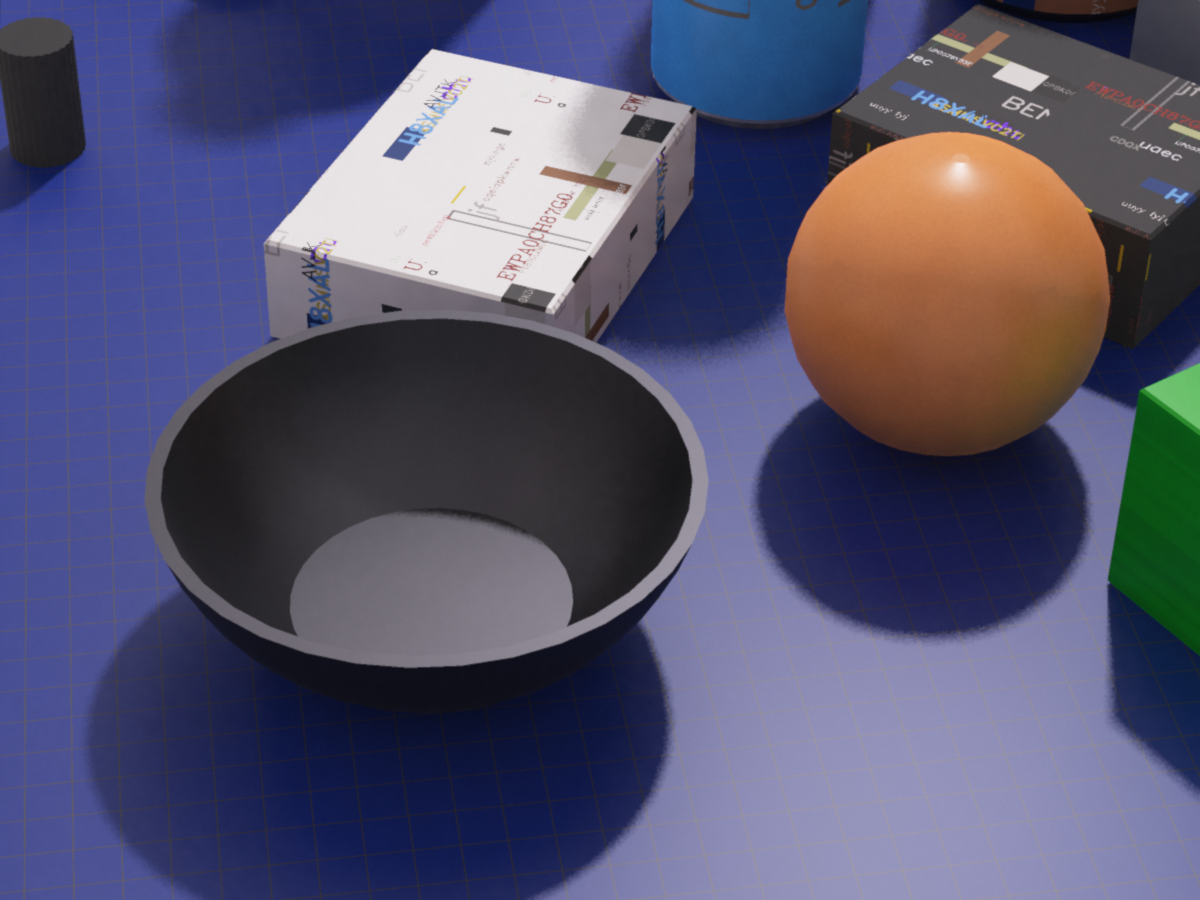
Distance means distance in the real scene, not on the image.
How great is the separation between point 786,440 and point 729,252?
70mm

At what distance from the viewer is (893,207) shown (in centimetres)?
55.6

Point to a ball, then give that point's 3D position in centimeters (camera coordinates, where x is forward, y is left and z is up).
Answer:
(947,294), at (54.9, -6.8, 3.0)

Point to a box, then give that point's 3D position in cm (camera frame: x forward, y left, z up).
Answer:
(487, 202), at (62.0, 2.5, 5.5)

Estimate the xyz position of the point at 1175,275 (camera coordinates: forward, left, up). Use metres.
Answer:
(0.627, -0.128, 0.039)

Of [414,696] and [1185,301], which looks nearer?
[414,696]

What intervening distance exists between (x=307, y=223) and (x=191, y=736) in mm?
135

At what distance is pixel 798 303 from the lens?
571 millimetres

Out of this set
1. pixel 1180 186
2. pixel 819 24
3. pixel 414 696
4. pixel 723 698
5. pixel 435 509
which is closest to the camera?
pixel 414 696

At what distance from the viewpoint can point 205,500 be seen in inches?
21.47

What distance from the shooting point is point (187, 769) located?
51.9 cm

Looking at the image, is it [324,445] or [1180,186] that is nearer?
[324,445]

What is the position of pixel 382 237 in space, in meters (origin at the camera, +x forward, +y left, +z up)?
(0.608, 0.047, 0.046)

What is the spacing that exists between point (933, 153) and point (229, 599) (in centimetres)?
16.6

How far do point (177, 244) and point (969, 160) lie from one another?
19.4 centimetres

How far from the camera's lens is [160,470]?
1.743 ft

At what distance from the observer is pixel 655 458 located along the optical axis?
0.55m

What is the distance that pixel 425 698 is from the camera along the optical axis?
0.50 meters

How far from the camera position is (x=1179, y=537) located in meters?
0.54
